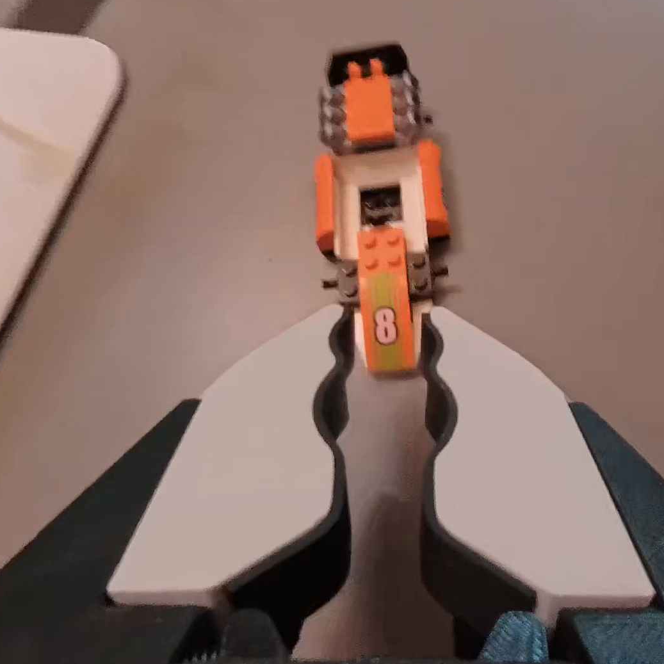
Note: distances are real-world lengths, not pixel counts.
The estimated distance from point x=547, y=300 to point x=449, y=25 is 132 mm.
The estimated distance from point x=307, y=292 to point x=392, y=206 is 45 mm.
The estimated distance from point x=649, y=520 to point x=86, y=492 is 80 mm.
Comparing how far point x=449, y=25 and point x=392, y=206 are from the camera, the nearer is point x=392, y=206.
